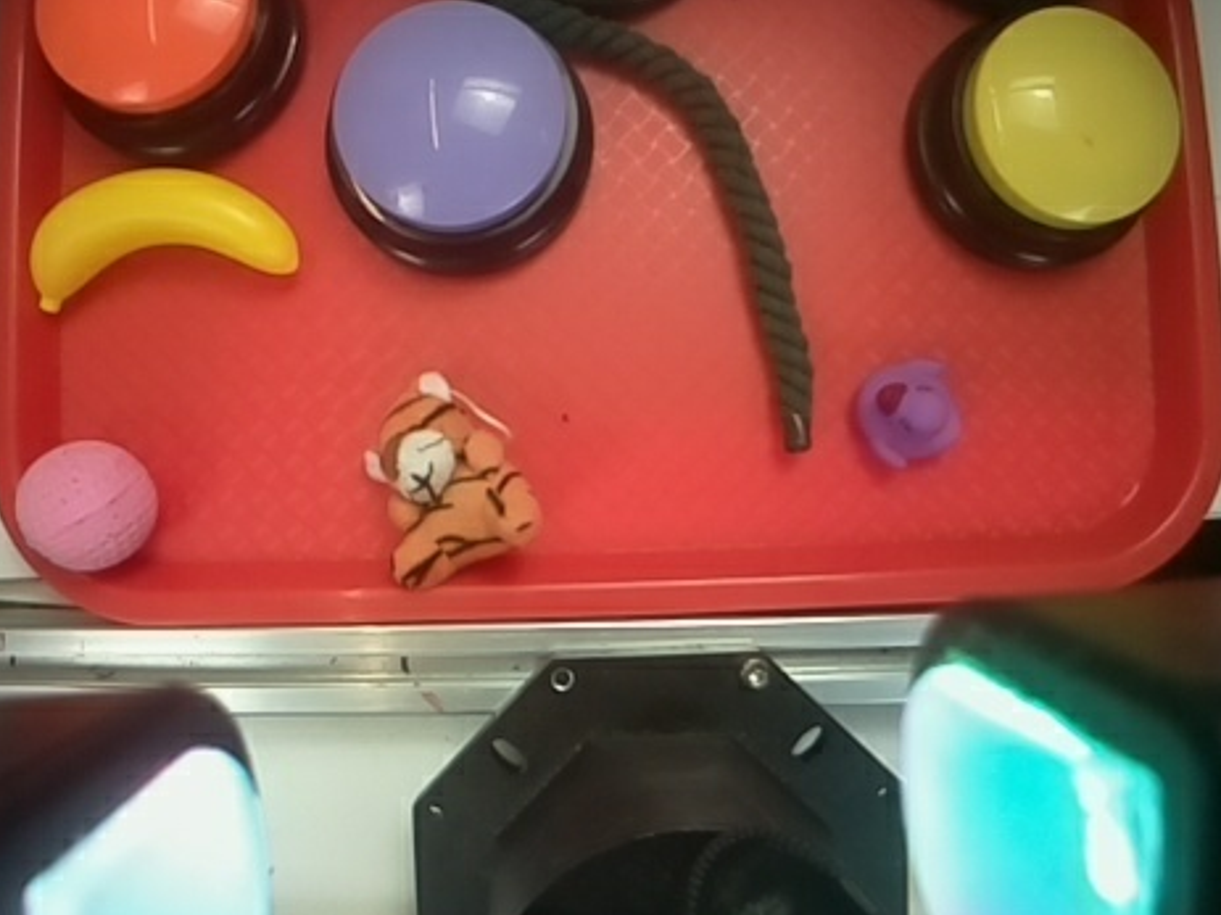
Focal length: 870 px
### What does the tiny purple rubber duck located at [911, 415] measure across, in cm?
Probably around 3.3 centimetres.

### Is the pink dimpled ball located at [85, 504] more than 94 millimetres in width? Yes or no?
no

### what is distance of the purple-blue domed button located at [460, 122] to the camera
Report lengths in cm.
About 26.5 centimetres.

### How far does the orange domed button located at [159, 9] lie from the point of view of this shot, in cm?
I'd say 26.7 centimetres.

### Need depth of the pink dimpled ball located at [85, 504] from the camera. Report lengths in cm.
I'd estimate 27.2 centimetres.

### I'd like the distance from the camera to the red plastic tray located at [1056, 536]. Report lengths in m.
I'd say 0.299 metres.

